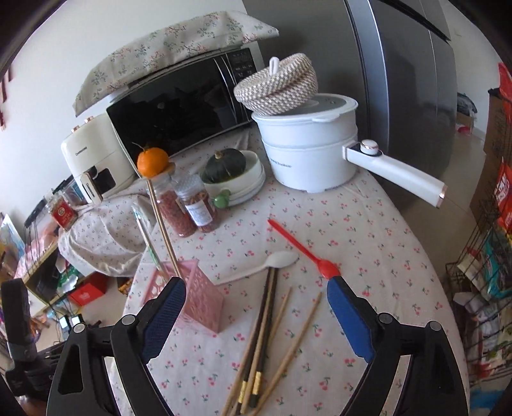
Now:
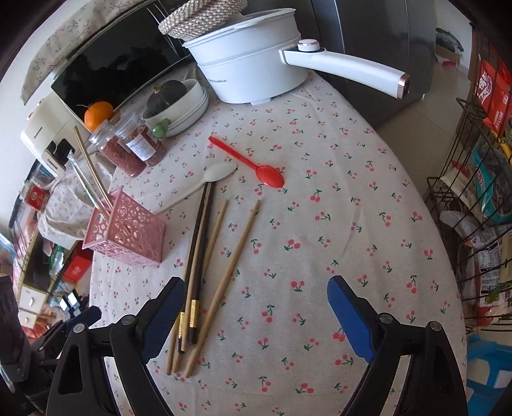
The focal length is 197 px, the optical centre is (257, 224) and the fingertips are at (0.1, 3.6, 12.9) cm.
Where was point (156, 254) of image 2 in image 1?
[216, 325]
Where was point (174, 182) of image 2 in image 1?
[233, 258]
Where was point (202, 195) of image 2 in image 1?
[266, 279]
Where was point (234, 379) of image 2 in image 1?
out of view
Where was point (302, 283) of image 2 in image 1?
[353, 360]
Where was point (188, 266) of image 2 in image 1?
[252, 342]
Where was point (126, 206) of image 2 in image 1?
[198, 280]
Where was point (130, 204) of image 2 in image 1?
[201, 278]
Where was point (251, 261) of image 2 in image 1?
[312, 343]
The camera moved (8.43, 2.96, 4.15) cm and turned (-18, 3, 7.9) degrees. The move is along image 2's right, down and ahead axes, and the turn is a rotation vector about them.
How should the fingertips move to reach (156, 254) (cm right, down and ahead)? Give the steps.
Match in image 1: (216, 325)
Lens distortion: too large to triangulate
Depth by eye: about 25.7 cm
Right of the camera: about -14.6 cm
Down from the camera: about 4.4 cm
Offset = (right, down, depth) - fingertips = (-14.6, 4.4, 25.7) - (0.1, 3.6, 12.9) = (-14.7, 0.8, 12.8) cm
Would closing now pinch that exact spot? no
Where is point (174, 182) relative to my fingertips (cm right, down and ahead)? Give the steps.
Match in image 1: (233, 258)
Lens distortion: too large to triangulate
Depth by eye: about 32.6 cm
Right of the camera: about -14.8 cm
Down from the camera: about -7.4 cm
Offset = (right, down, depth) - fingertips = (-14.8, -7.4, 32.6) - (0.1, 3.6, 12.9) = (-14.9, -11.0, 19.7) cm
Would closing now pinch that exact spot? no
